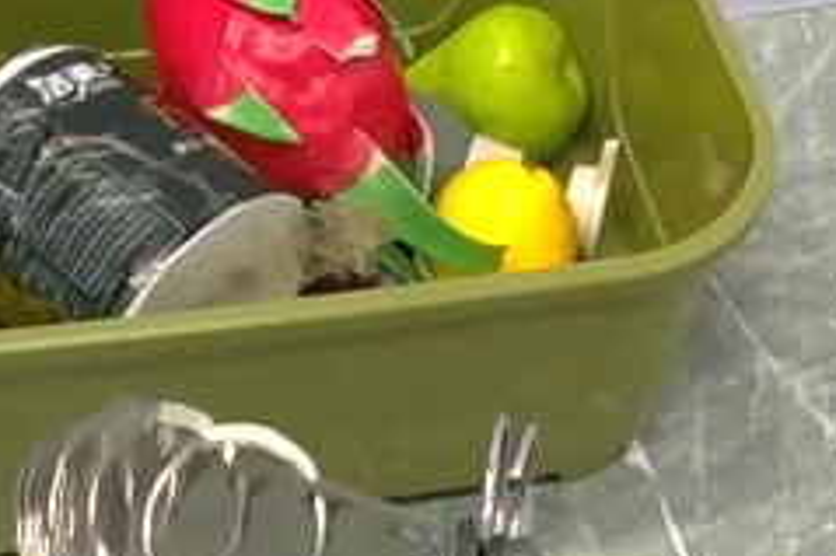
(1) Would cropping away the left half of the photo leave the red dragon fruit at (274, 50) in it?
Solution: No.
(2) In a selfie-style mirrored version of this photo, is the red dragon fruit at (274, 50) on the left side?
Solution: No.
